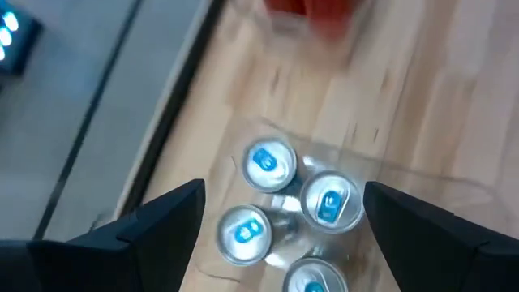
### Is the can tops seen at (269,162) still farther away than 8 cm along the line the tool tip is pointing?
yes

### Lateral offset, tool tip to the can tops seen at (269,162)?
left 0.4 cm

